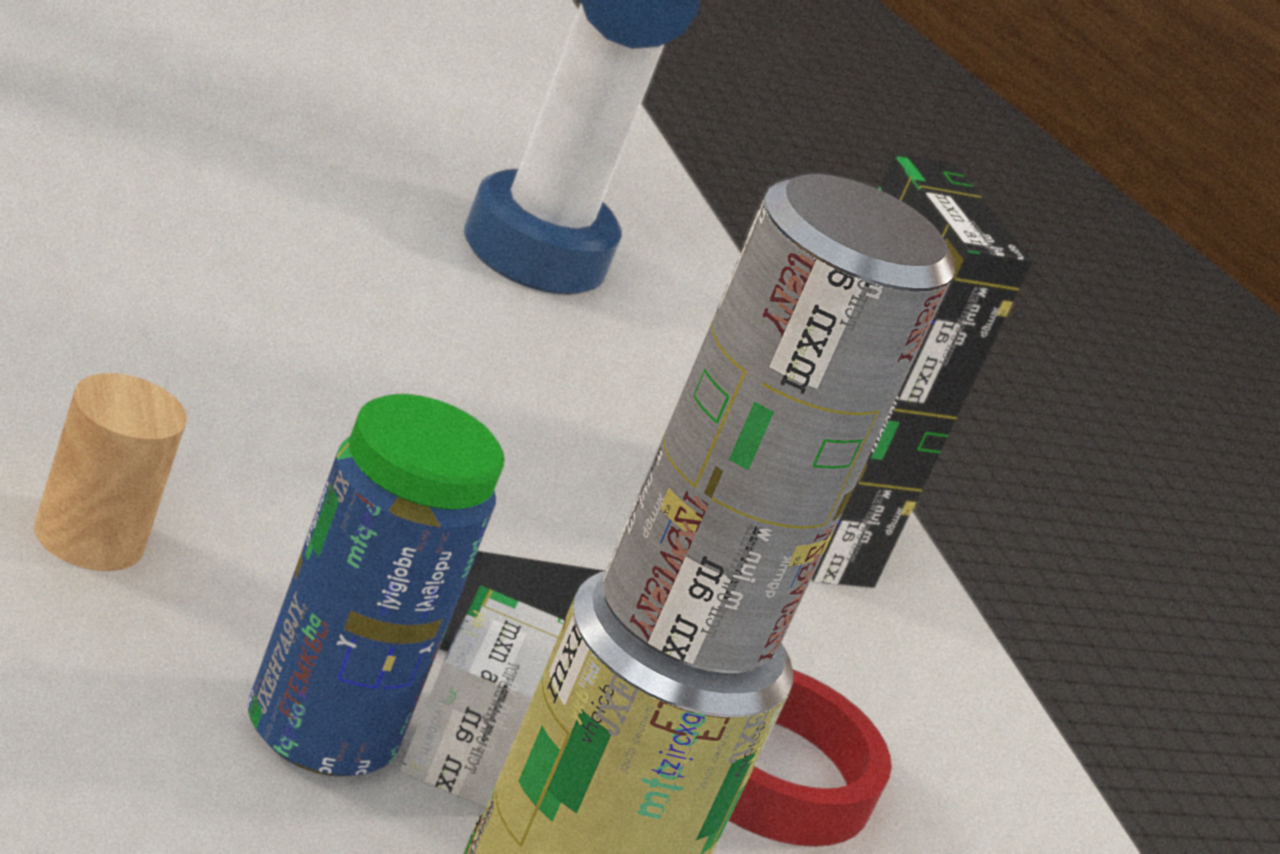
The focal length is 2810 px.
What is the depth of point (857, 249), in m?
0.71
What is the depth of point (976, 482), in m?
3.10
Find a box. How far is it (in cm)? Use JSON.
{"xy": [481, 696], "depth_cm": 111.3}
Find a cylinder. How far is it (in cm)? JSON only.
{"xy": [109, 471], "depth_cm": 115.4}
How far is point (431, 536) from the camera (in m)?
1.06
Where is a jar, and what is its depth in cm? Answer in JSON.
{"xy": [376, 584], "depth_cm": 106.6}
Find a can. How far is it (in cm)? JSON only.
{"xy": [775, 422], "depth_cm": 73.0}
